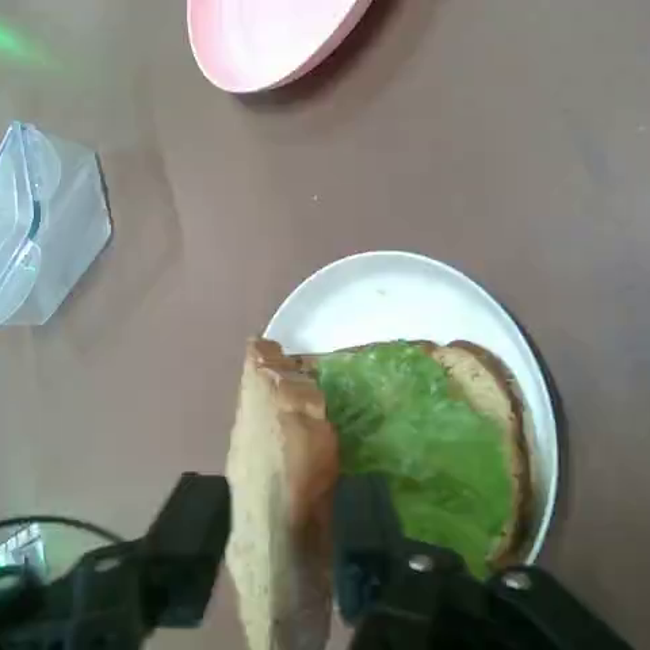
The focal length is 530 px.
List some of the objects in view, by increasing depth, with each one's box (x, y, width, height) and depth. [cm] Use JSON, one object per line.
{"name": "green lettuce leaf", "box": [317, 341, 198, 236], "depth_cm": 23.1}
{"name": "white plate", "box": [264, 252, 294, 311], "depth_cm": 28.5}
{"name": "pink plate", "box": [187, 0, 185, 93], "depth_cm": 37.2}

